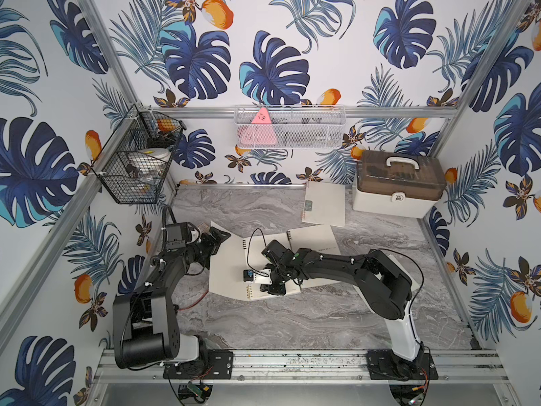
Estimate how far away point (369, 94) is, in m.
0.914
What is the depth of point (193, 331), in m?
0.828
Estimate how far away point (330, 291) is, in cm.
91.2
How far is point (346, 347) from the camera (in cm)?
79.7
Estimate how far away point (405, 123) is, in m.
1.010
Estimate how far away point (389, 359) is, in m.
0.764
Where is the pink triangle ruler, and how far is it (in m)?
(261, 132), 0.887 m
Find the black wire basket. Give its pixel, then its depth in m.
(134, 165), 0.830 m
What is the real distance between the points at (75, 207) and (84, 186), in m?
0.076
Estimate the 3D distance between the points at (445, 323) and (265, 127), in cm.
92.1
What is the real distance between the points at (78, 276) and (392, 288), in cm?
79.8
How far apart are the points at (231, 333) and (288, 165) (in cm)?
74.4
